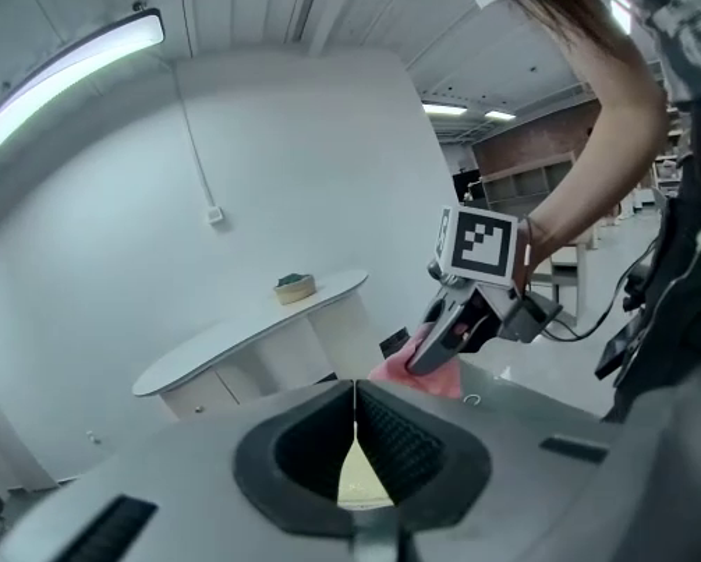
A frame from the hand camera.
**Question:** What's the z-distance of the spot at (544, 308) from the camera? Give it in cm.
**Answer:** 18.2 cm

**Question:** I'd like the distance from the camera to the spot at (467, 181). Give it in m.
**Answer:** 4.818 m

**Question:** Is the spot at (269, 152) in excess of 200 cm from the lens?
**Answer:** No

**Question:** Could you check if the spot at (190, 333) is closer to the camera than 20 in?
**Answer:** No

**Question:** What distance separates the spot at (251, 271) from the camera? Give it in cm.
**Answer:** 119.7 cm

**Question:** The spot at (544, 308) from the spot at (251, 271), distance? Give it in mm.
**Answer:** 1302 mm

